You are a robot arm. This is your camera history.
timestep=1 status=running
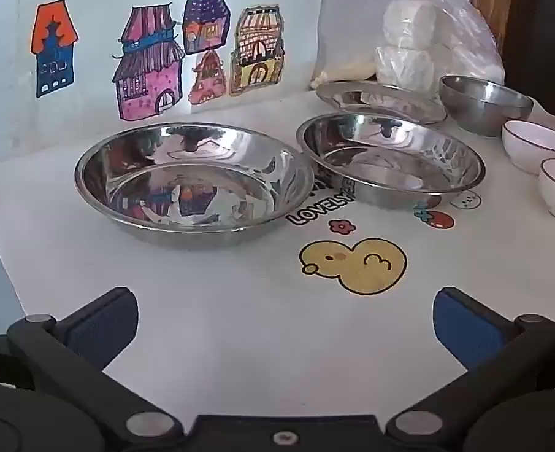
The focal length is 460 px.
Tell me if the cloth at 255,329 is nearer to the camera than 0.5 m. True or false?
True.
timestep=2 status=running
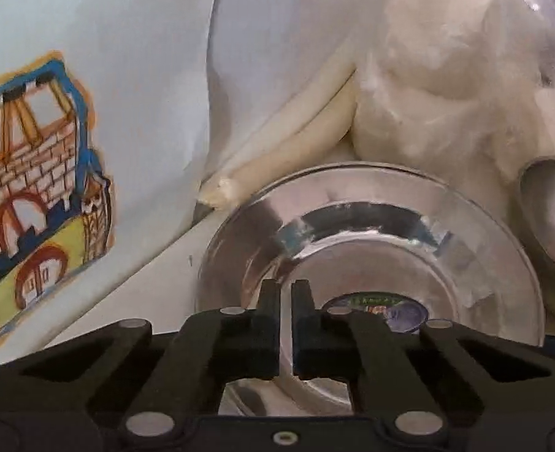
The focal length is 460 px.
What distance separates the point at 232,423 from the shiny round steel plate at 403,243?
0.172 m.
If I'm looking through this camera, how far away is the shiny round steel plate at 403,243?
0.219 m.
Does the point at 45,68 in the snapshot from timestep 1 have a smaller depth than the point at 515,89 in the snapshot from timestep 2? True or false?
False.
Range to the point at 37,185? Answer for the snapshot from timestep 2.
0.140 m.
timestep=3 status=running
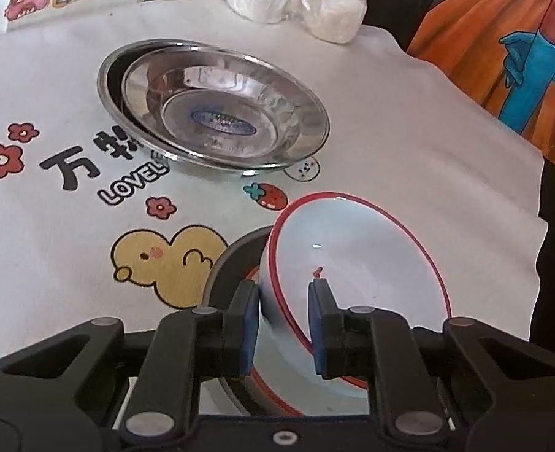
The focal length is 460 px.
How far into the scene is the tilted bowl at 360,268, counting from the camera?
0.197 m.
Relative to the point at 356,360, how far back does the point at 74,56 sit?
0.234 m.
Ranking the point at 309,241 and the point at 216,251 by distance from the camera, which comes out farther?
The point at 216,251.
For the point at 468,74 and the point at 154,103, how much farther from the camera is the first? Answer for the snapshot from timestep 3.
0.548 m.
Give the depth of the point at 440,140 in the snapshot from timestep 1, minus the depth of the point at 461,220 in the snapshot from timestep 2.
0.185 m.
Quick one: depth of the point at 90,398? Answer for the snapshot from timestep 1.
0.065 m.
